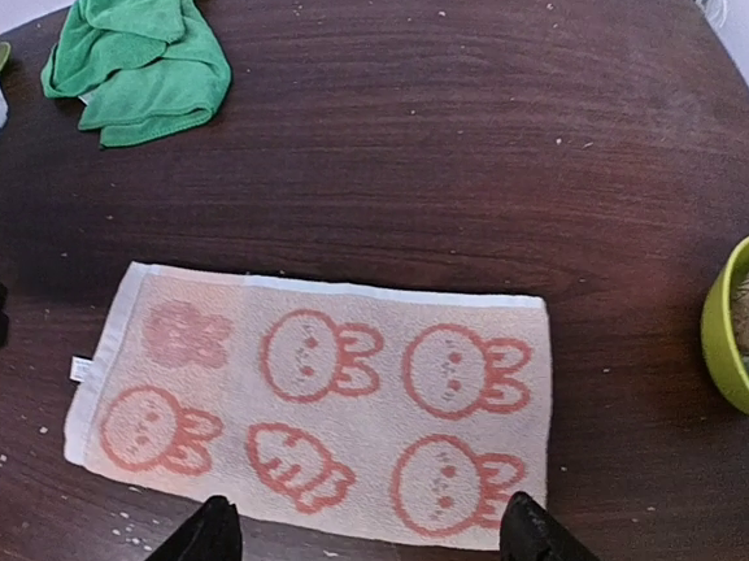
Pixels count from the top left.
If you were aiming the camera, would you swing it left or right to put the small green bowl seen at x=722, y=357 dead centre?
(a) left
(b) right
(b)
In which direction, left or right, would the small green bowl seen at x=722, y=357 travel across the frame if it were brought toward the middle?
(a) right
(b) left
(b)
